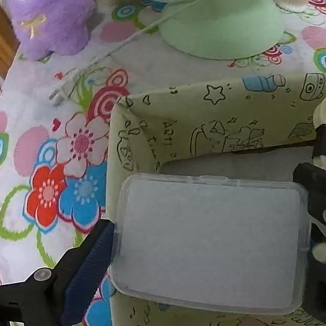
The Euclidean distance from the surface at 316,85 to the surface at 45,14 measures 32.2 cm.
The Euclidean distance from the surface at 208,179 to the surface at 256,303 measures 5.6 cm.
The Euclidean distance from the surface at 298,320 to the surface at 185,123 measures 14.4 cm.
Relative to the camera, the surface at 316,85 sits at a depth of 13.6 cm.
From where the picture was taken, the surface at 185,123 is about 17.0 cm away.
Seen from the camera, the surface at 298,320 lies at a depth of 10.6 cm.
